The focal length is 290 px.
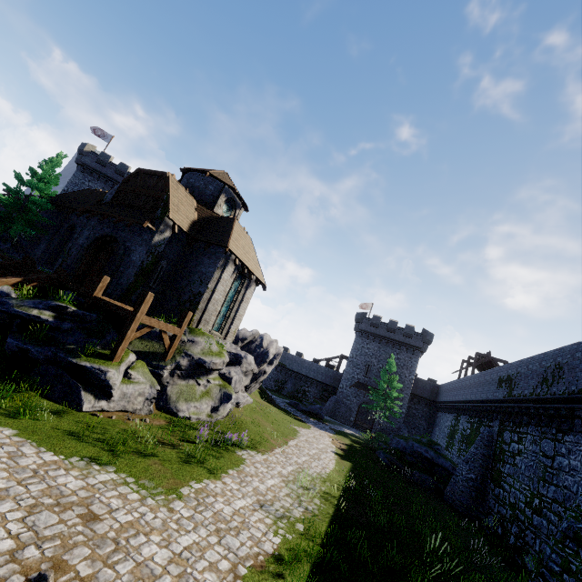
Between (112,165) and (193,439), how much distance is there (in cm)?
4495

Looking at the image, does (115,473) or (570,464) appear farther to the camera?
(570,464)

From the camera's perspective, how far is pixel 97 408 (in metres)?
11.2

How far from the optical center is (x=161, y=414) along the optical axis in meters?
13.8

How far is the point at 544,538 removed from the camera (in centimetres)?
1237

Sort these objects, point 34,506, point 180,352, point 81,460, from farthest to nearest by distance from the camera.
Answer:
point 180,352, point 81,460, point 34,506

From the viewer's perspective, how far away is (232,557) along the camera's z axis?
6.45m

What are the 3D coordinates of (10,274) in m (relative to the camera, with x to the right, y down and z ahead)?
(-13.69, -0.82, 14.20)

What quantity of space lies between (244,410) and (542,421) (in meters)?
16.8

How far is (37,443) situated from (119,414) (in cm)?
423

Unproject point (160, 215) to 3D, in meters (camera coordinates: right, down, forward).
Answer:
(-8.14, -4.68, 18.16)

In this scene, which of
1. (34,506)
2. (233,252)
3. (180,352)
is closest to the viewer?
(34,506)

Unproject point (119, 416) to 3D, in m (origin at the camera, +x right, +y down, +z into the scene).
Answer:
(-6.90, 5.03, 11.71)

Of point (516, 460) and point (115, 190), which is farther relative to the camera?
point (115, 190)

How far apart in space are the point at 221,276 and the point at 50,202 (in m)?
19.6

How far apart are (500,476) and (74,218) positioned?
37.2m

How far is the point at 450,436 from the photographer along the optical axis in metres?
31.4

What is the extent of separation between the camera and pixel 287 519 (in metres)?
9.14

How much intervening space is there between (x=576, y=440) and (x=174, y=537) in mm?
15636

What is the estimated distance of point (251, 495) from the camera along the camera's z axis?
9781 mm

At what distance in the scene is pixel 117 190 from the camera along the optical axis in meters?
20.3

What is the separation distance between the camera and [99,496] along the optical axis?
6.68m

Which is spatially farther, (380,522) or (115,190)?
(115,190)
